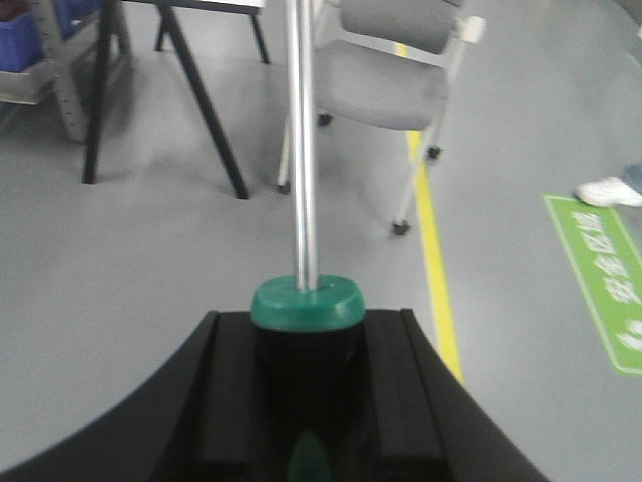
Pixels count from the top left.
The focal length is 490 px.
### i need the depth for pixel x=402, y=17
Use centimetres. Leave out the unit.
161.8

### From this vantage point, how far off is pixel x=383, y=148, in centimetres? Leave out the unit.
209.0

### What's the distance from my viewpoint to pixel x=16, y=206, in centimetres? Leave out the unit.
162.0

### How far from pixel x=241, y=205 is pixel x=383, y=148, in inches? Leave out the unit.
27.5

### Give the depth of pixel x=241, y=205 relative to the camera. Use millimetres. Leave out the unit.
1741

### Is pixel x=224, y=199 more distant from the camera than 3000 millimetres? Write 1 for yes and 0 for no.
0

